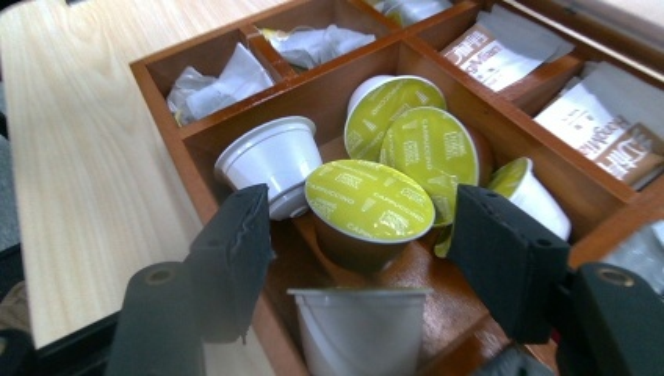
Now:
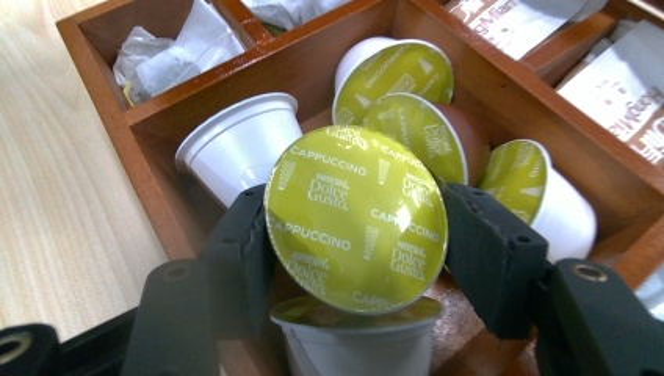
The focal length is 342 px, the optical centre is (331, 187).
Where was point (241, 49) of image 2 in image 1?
[271, 83]
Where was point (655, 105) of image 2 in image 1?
[621, 130]
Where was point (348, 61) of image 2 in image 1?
[358, 94]
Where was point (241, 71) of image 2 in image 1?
[271, 99]
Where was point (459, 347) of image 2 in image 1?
[452, 338]
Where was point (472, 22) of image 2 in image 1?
[463, 64]
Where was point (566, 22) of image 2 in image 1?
[542, 63]
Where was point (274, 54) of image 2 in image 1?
[298, 86]
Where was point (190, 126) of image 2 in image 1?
[227, 142]
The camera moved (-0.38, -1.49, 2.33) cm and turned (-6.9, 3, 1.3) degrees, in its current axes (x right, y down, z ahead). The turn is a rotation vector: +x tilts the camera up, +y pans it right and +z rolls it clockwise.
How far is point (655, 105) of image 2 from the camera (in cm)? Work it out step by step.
Match in image 1: (621, 130)
Lens distortion: small
Corrected for the turn = (621, 130) rotated by (6.9, -3, -1.3) degrees = (597, 84)
Parallax in x = 597 - 655 = -58 px
Pixels from centre = 597 - 331 = 266 px
Depth = (focal length * move right - pixels from centre * move ahead) / parallax = (342 * (-0.38) - 266 * 2.33) / (-58) = (-129.96 - 619.78) / (-58) = -749.74 / (-58) = 12.9 cm
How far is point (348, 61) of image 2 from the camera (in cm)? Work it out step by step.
Match in image 1: (358, 94)
Lens distortion: small
Corrected for the turn = (358, 94) rotated by (6.9, -3, -1.3) degrees = (338, 48)
Parallax in y = 48 - 61 = -13 px
Pixels from centre = 48 - 187 = -139 px
Depth = (focal length * move down - pixels from centre * move ahead) / parallax = (342 * (-1.49) - (-139) * 2.33) / (-13) = (-509.58 - (-323.87)) / (-13) = -185.71 / (-13) = 14.3 cm
